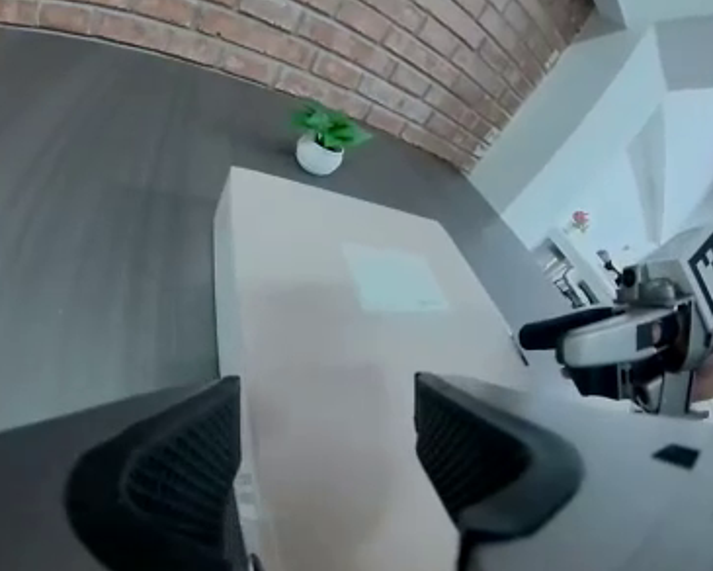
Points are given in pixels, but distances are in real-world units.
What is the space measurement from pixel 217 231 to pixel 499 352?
24.4 cm

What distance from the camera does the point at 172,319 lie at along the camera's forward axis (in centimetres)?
16.9

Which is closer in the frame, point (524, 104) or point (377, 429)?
point (377, 429)

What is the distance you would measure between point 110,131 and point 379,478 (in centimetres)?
36.6

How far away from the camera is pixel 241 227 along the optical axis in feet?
0.550

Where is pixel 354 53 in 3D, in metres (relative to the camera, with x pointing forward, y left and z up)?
(0.498, -0.006, 0.479)

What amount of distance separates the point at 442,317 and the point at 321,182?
24.3 cm

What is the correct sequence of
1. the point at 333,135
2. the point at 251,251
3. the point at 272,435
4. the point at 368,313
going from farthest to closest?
the point at 333,135 > the point at 368,313 > the point at 251,251 > the point at 272,435

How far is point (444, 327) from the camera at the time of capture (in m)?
0.215

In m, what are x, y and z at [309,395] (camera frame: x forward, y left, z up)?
(0.133, 0.021, -0.051)

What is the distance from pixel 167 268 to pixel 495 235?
0.641 meters

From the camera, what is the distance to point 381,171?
50.4cm

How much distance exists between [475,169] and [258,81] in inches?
29.17

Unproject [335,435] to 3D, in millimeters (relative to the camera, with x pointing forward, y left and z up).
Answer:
(129, 9, -67)

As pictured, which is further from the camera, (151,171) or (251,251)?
(151,171)

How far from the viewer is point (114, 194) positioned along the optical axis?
186 millimetres

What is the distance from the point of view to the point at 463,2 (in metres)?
0.458

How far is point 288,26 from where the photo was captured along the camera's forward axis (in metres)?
0.408

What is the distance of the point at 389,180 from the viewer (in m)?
0.494

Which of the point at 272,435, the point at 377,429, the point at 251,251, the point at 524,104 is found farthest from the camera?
the point at 524,104

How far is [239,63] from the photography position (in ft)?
1.426

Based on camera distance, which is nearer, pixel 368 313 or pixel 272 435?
pixel 272 435

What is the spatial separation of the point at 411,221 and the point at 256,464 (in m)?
0.248
